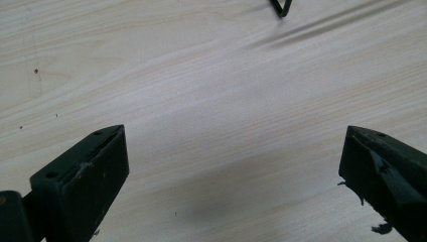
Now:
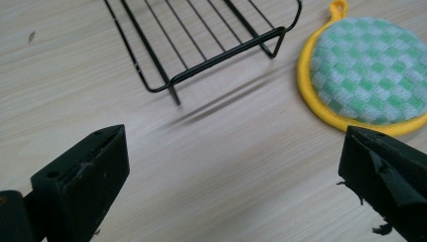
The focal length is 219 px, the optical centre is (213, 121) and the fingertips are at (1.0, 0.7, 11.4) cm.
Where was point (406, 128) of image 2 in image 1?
out of view
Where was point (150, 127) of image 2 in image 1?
[245, 40]
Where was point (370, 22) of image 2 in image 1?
out of view
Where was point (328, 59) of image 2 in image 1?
out of view
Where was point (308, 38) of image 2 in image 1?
out of view
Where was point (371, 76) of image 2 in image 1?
out of view
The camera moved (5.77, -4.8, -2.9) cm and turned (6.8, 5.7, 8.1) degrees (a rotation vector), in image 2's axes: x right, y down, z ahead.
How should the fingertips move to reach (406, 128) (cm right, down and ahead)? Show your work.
Same point in image 1: out of view, so can't triangulate
Depth ≈ 17.8 cm
Right of the camera = (x - centre x) · depth / focal length = (406 - 213) · 17.8 / 219 = 15.7 cm
Down from the camera = (y - centre y) · depth / focal length = (128 - 121) · 17.8 / 219 = 0.6 cm
From the fingertips = (right, down, depth) - fingertips = (15.7, 0.6, 17.8) - (1.0, 0.7, 11.4) = (14.7, -0.1, 6.4) cm
Between the fingers? no
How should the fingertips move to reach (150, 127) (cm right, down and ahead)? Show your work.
Same point in image 1: (245, 40)
Lens distortion: small
Corrected for the turn = (245, 40) rotated by (-6.8, -5.7, -8.1) degrees = (213, 67)
Disparity in x = 213 - 150 = 63 px
Pixels from centre = 213 - 213 = 0 px
Depth = (focal length · move right - pixels from centre · move ahead) / disparity = (219 · 5.77 - 0 · (-2.9)) / 63 = (1263.63 - 0) / 63 = 1263.63 / 63 = 20.1 cm
Right of the camera = (x - centre x) · depth / focal length = (150 - 213) · 20.1 / 219 = -5.8 cm
Down from the camera = (y - centre y) · depth / focal length = (127 - 121) · 20.1 / 219 = 0.6 cm
From the fingertips = (right, down, depth) - fingertips = (-5.8, 0.6, 20.1) - (1.0, 0.7, 11.4) = (-6.8, -0.1, 8.7) cm
Between the fingers? no
